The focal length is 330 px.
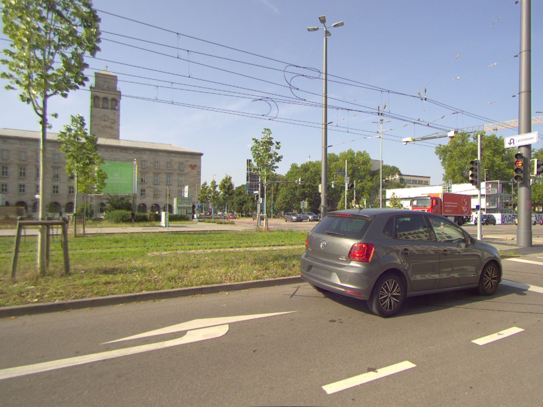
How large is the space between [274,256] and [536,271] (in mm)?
6091

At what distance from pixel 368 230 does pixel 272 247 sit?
6.01 metres

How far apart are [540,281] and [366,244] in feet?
15.6

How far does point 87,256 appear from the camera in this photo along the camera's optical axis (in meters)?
8.39

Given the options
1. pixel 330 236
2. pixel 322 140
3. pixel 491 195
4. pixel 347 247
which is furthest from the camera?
pixel 491 195

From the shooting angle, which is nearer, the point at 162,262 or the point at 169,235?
the point at 162,262

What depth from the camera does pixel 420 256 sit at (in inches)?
191

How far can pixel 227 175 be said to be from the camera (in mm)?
43811

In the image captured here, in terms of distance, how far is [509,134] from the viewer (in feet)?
42.0

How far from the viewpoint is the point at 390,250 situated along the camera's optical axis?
179 inches

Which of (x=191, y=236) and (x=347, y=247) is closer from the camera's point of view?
(x=347, y=247)

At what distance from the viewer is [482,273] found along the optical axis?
558cm

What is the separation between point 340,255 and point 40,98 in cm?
591

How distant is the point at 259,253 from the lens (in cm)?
916

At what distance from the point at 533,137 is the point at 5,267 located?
1625cm

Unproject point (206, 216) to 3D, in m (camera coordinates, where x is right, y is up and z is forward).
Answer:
(-9.59, -1.93, 49.97)

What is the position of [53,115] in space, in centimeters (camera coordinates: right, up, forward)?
(-403, 157, 645)

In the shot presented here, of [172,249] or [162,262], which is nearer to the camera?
[162,262]

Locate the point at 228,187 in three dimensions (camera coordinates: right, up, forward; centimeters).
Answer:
(-548, 205, 4361)

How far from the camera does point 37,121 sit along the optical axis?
6.17 meters

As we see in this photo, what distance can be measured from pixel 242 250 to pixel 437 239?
19.3 ft

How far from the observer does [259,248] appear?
10.0m

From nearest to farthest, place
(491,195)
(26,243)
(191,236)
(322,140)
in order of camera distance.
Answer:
(26,243) < (191,236) < (322,140) < (491,195)
